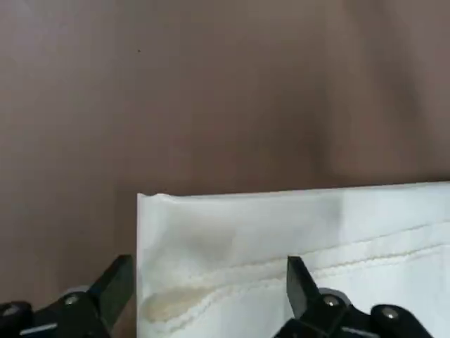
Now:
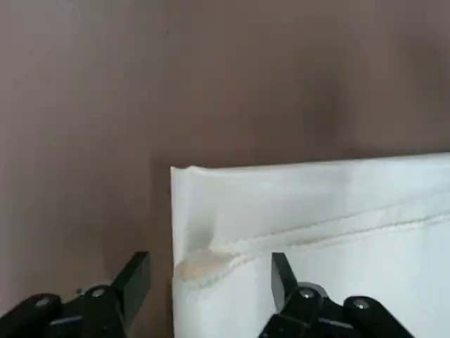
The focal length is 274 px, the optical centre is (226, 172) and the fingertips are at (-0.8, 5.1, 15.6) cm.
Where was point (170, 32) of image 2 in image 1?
[142, 51]
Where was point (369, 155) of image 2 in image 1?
[348, 183]
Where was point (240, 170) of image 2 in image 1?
[215, 198]
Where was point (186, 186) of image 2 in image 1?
[153, 214]
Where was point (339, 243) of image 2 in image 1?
[323, 276]
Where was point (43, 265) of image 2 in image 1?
out of view
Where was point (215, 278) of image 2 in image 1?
[188, 317]
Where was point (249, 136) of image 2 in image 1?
[224, 162]
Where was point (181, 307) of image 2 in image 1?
out of view
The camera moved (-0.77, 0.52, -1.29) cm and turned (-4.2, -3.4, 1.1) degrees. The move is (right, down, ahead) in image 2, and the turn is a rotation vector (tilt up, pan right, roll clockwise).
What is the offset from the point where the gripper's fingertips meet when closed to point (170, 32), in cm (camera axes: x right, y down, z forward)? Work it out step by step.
Match in image 1: (142, 51)
Lens distortion: small
Corrected for the turn = (142, 51) rotated by (4.2, 3.4, -1.1) degrees = (154, 30)
Shift in x = 154 - 170 = -16 px
Pixels from centre = 154 - 226 = -72 px
Depth = (focal length × move right - pixels from centre × move ahead) / shift = (274 × (-0.77) - (-72) × (-1.29)) / (-16) = (-210.98 - 92.88) / (-16) = -303.86 / (-16) = 19.0 cm
Right of the camera = (x - centre x) × depth / focal length = (170 - 226) × 19.0 / 274 = -3.9 cm
Down from the camera = (y - centre y) × depth / focal length = (32 - 172) × 19.0 / 274 = -9.7 cm
Offset = (right, down, depth) - fingertips = (-3.9, -9.7, 19.0) - (-0.8, 5.1, 15.6) = (-3.1, -14.8, 3.4) cm
Would the fingertips close on that exact spot? no
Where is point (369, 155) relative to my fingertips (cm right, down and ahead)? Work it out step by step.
Match in image 1: (348, 183)
Lens distortion: small
Corrected for the turn = (348, 183) rotated by (4.2, 3.4, -1.1) degrees = (368, 160)
Shift in y = 160 - 155 = 5 px, too small to triangulate
Depth ≈ 22.7 cm
Right of the camera ≈ 12.0 cm
Down from the camera ≈ -1.4 cm
Offset = (right, down, depth) - fingertips = (12.0, -1.4, 22.7) - (-0.8, 5.1, 15.6) = (12.8, -6.5, 7.1) cm
Would the fingertips close on that exact spot? no
